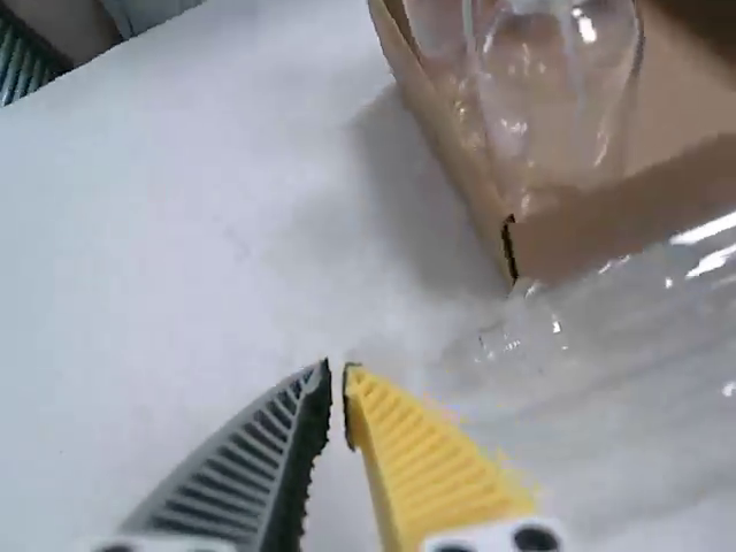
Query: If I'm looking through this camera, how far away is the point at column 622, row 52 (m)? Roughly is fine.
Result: 0.24 meters.
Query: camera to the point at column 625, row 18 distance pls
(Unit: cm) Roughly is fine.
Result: 25 centimeters.
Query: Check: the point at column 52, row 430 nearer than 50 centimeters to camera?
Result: Yes.
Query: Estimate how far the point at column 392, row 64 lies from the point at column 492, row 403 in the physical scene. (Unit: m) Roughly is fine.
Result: 0.18 meters.
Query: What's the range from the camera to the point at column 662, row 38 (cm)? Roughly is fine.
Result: 24 centimeters.
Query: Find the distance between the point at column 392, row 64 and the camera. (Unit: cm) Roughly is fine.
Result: 27 centimeters.
